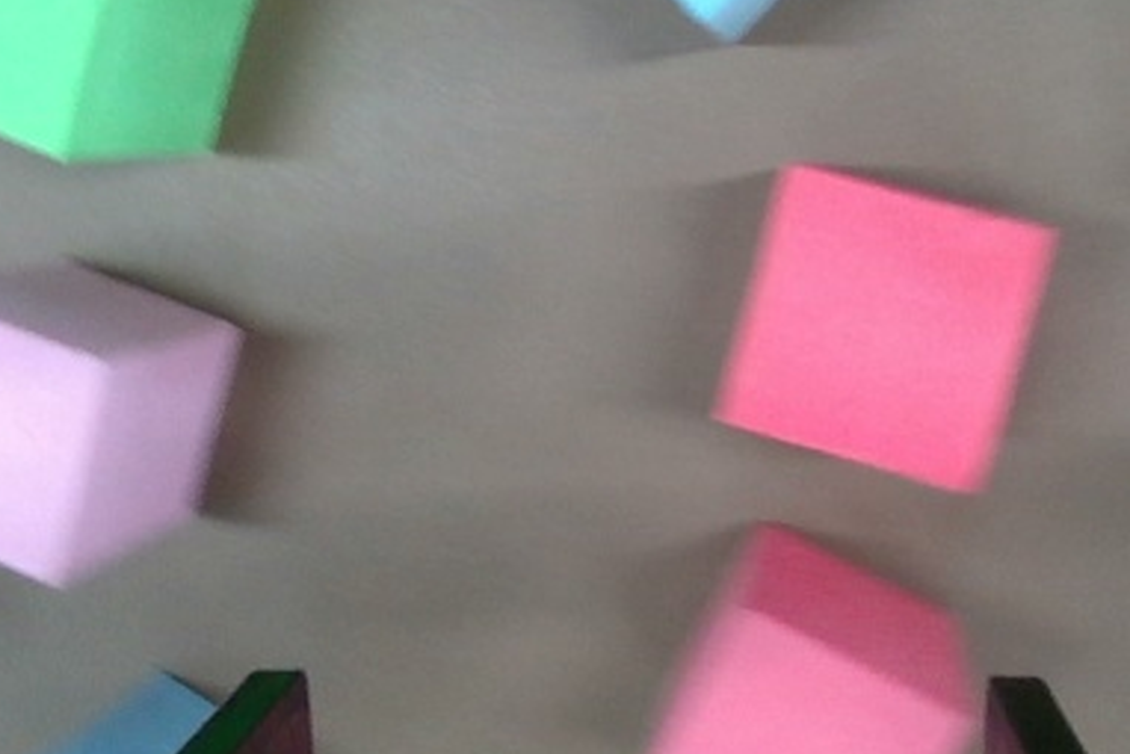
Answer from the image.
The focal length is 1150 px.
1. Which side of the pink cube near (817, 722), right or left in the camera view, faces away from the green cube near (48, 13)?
right
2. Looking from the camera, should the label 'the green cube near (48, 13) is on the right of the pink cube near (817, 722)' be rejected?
yes
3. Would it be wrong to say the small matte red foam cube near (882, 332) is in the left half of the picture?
yes
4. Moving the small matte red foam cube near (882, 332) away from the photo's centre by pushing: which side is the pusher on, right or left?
left
